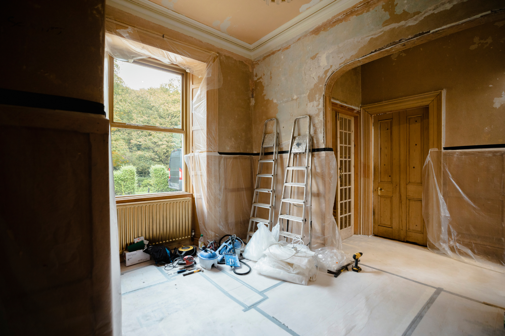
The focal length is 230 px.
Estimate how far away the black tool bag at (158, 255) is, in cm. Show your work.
Endpoints: (142, 251), (170, 251)
True span ~ 35.7 cm
Apparent span = 170 - 142 = 28 px
Distance from the camera = focal length * true span / apparent span = 230 * 35.7 / 28 = 293.2 cm
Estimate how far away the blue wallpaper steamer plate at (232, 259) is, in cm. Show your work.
Endpoints: (223, 252), (240, 266)
True span ~ 26.6 cm
Apparent span = sqrt((240 - 223)**2 + (266 - 252)**2) = 22 px
Distance from the camera = focal length * true span / apparent span = 230 * 26.6 / 22 = 278.1 cm
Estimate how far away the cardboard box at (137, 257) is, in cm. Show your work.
Endpoints: (124, 258), (150, 256)
True span ~ 33.1 cm
Apparent span = sqrt((150 - 124)**2 + (258 - 256)**2) = 26 px
Distance from the camera = focal length * true span / apparent span = 230 * 33.1 / 26 = 292.8 cm
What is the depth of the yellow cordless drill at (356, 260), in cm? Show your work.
Endpoints: (358, 252), (356, 272)
True span ~ 23.4 cm
Apparent span = sqrt((358 - 356)**2 + (272 - 252)**2) = 20 px
Distance from the camera = focal length * true span / apparent span = 230 * 23.4 / 20 = 269.1 cm
